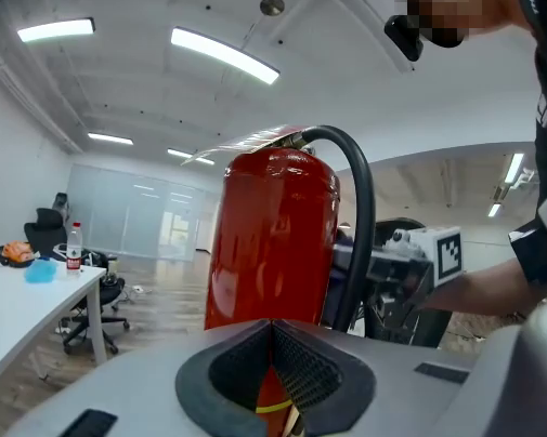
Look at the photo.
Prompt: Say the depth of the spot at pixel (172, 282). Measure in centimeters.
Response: about 258.3 cm

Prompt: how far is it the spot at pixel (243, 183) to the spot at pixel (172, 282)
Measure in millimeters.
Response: about 3287 mm

